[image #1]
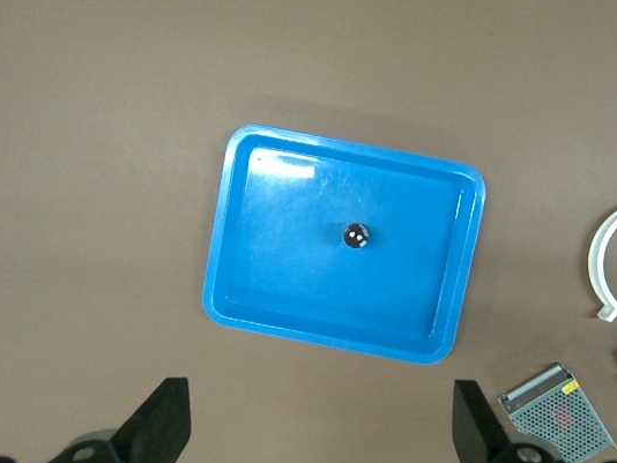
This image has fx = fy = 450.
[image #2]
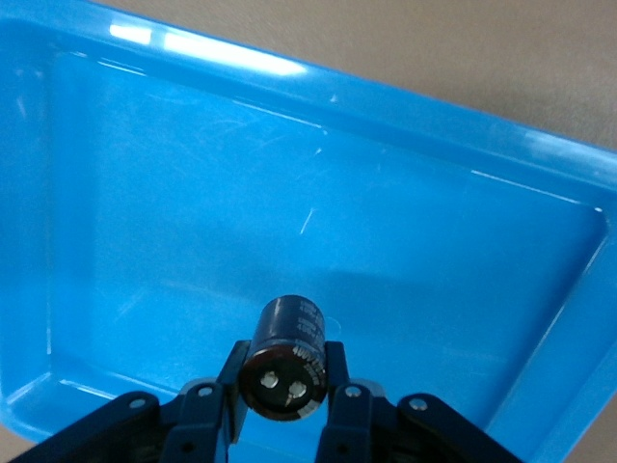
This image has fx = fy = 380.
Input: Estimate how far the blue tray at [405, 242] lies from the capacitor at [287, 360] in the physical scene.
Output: My estimate is 3.9 inches.
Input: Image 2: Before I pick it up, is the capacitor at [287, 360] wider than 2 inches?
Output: no
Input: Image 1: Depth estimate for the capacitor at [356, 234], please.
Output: 21.6 inches from the camera.
